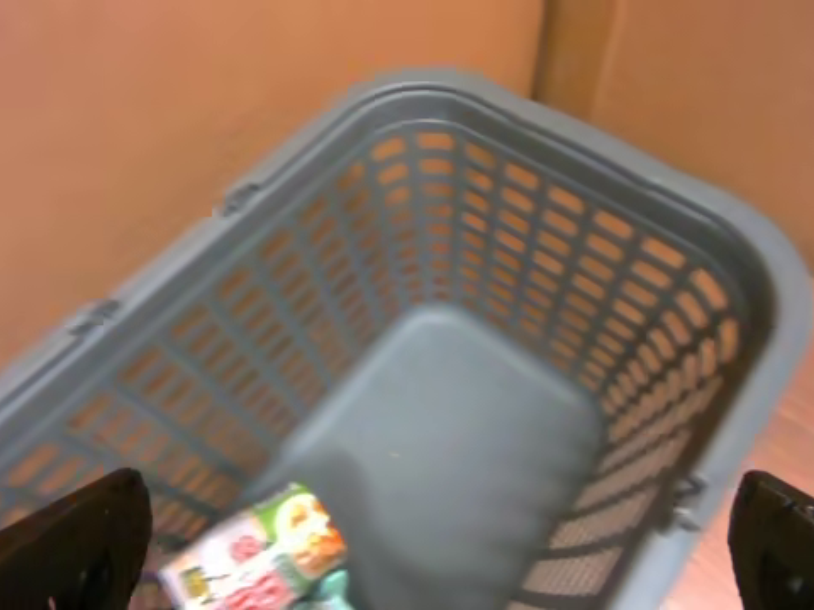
Q: Should the TCP slide left or right to align with the green packet at pixel column 253, row 565?
A: left
Q: Distance the end effector must still advance to draw level with the green packet at pixel column 253, row 565 in inches?
A: 7.6 inches
